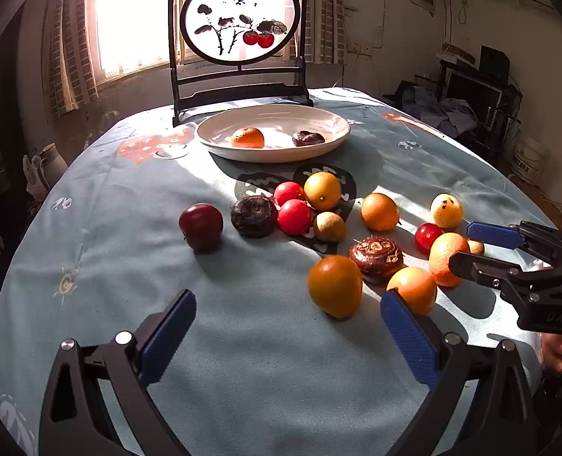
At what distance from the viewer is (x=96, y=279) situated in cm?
16.3

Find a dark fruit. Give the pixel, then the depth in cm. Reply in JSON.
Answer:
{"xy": [308, 138], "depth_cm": 30.2}

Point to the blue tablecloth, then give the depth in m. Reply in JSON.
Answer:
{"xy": [100, 256], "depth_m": 0.183}

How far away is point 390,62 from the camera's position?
3.560 feet

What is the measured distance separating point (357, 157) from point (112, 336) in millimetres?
371

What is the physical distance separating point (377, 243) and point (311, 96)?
668mm

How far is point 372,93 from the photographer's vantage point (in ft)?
3.926

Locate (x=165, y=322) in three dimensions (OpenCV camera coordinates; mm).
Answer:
(-46, 37, 78)

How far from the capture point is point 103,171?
0.299 metres

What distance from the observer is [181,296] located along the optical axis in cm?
9.6

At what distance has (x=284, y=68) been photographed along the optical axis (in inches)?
20.23

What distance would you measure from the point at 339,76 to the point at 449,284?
1.328 metres

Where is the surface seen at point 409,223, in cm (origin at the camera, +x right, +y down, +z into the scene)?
(13.9, -0.5, 22.1)

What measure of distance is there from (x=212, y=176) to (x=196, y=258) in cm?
13.2

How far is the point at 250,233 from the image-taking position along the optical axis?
0.658 ft

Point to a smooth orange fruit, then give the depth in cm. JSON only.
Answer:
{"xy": [335, 286], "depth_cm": 13.6}

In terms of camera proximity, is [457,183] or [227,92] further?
[227,92]

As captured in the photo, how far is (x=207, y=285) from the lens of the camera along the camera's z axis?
0.556 ft

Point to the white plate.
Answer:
(336,135)

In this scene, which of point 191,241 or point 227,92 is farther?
point 227,92

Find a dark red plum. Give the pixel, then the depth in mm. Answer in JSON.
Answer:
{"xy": [201, 227], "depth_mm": 180}
